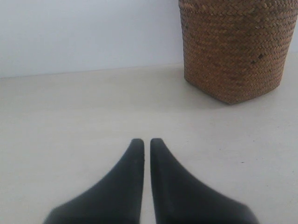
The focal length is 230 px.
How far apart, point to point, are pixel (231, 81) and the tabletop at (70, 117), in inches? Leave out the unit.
13

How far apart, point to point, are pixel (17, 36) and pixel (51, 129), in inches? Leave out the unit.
13

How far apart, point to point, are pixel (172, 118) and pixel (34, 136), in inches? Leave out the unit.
11

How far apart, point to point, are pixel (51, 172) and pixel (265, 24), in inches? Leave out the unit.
17

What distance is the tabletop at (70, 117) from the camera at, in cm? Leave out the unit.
49

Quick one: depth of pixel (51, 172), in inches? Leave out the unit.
14

